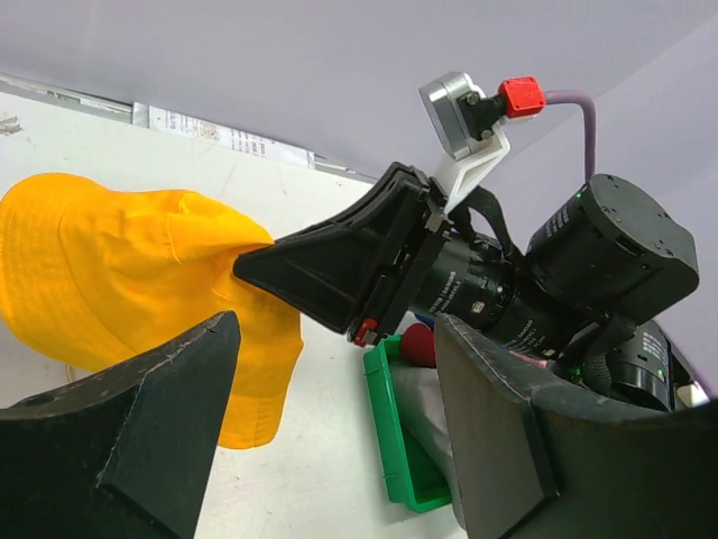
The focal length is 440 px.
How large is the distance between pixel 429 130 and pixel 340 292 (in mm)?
683

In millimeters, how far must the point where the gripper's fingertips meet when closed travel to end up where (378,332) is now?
112

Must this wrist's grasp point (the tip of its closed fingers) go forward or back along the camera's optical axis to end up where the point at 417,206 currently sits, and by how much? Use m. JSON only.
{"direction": "forward", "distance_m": 0.085}

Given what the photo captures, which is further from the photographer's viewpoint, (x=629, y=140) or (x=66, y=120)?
(x=629, y=140)

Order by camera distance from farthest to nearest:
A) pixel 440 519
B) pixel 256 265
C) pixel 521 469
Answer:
pixel 440 519 → pixel 256 265 → pixel 521 469

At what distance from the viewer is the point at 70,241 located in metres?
0.26

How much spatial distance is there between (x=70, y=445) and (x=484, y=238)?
0.781 ft

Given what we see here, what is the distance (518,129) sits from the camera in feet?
2.97

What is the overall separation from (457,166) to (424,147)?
70.8 centimetres

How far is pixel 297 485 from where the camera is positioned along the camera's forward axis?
0.56m

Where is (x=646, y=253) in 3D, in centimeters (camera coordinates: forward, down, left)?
(20.9, -1.0, -14.2)

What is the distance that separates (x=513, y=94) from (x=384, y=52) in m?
0.53

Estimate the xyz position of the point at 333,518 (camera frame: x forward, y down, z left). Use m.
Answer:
(0.571, 0.319, 0.022)

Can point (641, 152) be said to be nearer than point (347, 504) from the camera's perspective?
No

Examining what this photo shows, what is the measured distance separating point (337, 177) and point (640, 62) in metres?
0.59

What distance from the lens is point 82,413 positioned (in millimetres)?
66

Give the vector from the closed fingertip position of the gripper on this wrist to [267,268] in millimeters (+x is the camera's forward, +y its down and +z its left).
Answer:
(120, -20, 45)

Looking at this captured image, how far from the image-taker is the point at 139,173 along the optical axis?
0.62 meters

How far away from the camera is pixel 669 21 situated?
2.349 feet

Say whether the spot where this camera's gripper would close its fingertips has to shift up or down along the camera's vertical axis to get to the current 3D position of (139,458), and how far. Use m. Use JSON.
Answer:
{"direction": "down", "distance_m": 0.018}

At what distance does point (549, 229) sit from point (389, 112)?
0.62 meters

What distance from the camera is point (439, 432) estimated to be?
612 millimetres

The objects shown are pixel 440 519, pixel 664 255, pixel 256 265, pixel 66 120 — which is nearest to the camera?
pixel 664 255

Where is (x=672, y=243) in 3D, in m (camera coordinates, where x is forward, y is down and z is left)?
(0.218, -0.015, -0.161)

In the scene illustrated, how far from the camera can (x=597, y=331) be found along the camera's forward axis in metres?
0.25

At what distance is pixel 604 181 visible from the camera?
23.1 centimetres

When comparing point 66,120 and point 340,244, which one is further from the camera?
point 66,120
